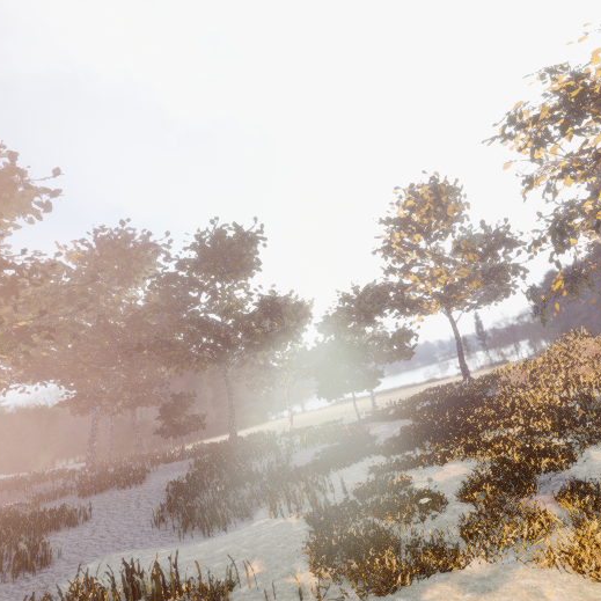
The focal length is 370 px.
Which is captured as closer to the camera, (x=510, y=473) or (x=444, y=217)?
(x=510, y=473)

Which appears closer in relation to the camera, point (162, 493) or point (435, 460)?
point (435, 460)

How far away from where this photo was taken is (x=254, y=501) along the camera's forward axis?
20.8 m

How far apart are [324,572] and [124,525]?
17.3 meters

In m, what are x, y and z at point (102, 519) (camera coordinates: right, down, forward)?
(-12.88, 14.41, 24.37)

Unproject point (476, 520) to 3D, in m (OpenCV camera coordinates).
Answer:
(5.74, 7.19, 11.50)

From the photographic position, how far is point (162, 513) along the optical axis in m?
21.6

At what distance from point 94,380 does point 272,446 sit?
34.4m

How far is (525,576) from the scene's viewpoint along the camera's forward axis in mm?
8119

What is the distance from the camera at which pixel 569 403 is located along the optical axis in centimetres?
2469

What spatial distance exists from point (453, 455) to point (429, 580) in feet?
35.8

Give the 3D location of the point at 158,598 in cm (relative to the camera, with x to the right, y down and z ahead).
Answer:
(-421, 890, 1092)

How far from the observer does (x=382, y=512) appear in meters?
13.7

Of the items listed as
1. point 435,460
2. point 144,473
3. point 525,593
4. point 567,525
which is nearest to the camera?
point 525,593

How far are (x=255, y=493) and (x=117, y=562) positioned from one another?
7.89 m

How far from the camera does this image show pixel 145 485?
32200 mm

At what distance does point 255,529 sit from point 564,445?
46.6 feet

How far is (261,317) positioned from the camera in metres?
43.5

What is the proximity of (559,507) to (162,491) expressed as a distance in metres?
27.5

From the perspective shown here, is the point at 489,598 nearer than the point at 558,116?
Yes

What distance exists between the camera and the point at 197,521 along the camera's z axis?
19598mm

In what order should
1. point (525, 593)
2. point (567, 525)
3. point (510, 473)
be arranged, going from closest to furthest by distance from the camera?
point (525, 593)
point (567, 525)
point (510, 473)

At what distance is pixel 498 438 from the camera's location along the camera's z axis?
1921 centimetres
